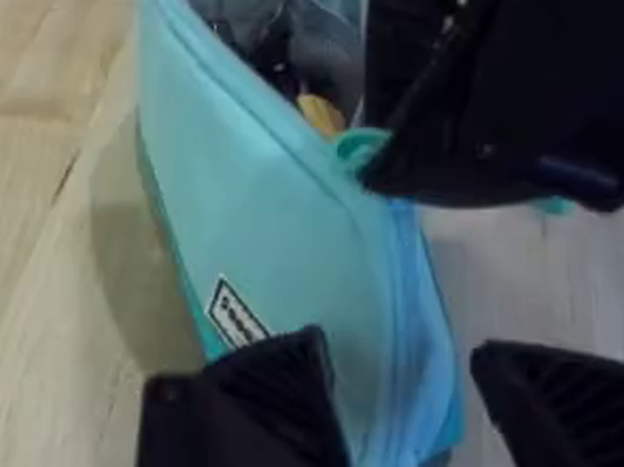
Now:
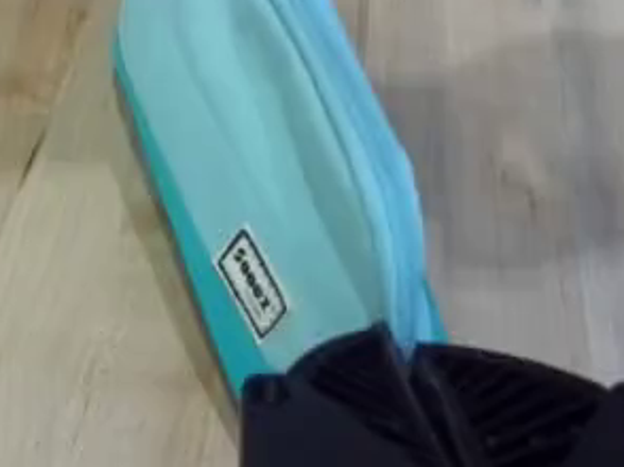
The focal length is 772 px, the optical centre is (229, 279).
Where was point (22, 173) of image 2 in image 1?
[56, 189]
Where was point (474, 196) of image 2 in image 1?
[487, 221]
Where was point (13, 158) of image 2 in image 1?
[48, 175]
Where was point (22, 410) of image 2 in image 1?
[51, 408]
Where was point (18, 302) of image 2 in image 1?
[49, 307]
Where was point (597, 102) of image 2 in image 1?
hidden
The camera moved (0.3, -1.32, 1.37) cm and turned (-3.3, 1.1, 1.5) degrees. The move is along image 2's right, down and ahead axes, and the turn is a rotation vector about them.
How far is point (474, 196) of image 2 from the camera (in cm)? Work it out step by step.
Match in image 1: (487, 221)
Lens distortion: small
Corrected for the turn = (487, 221) rotated by (3.3, -1.1, -1.5) degrees = (470, 170)
Disparity in y = 170 − 196 = -26 px
Pixels from centre = 170 − 279 = -109 px
Depth = (focal length × move down − pixels from centre × move ahead) ÷ disparity = (772 × (-1.32) − (-109) × 1.37) ÷ (-26) = (-1019.04 − (-149.33)) ÷ (-26) = -869.71 ÷ (-26) = 33.5 cm
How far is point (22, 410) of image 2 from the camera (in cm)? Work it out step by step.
Match in image 1: (51, 408)
Lens distortion: small
Corrected for the turn = (51, 408) rotated by (3.3, -1.1, -1.5) degrees = (40, 368)
Disparity in y = 368 − 410 = -42 px
Pixels from centre = 368 − 279 = 89 px
Depth = (focal length × move down − pixels from centre × move ahead) ÷ disparity = (772 × (-1.32) − 89 × 1.37) ÷ (-42) = (-1019.04 − 121.93) ÷ (-42) = -1140.97 ÷ (-42) = 27.2 cm
